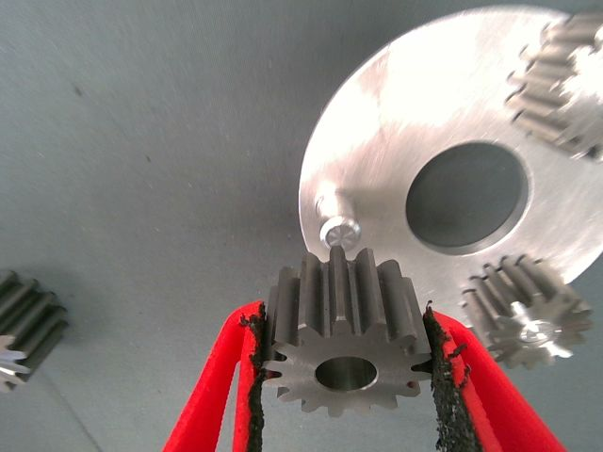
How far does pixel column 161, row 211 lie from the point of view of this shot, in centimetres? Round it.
16 centimetres
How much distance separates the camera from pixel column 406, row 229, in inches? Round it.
6 inches
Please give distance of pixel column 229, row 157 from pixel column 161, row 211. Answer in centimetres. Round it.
4 centimetres
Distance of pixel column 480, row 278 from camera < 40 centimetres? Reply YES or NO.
YES
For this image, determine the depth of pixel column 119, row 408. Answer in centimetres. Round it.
22 centimetres
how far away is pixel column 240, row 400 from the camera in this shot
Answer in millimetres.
73 millimetres
